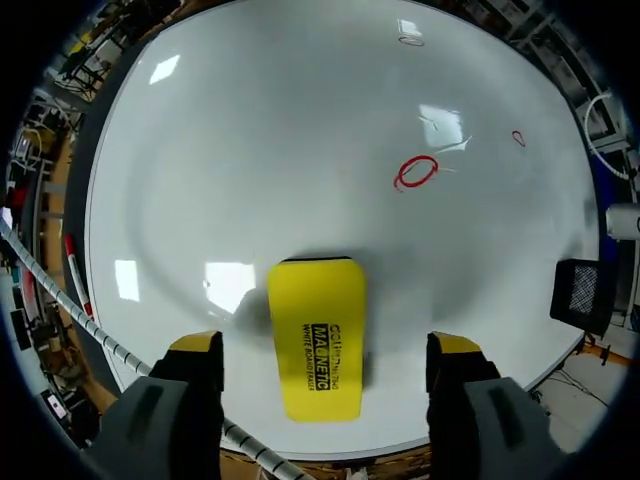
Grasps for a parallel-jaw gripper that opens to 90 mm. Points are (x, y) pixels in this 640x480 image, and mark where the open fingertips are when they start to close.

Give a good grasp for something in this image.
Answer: [[265, 342], [375, 340]]

